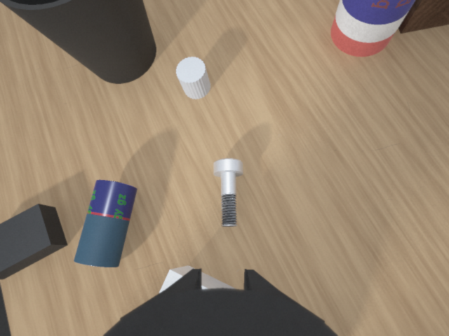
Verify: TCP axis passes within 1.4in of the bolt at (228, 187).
yes
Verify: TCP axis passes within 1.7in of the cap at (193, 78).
no
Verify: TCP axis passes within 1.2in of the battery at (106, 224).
no
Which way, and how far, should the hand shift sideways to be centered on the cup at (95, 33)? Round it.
7cm left
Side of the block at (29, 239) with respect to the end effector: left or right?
left
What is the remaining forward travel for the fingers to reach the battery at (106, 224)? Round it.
approximately 5cm
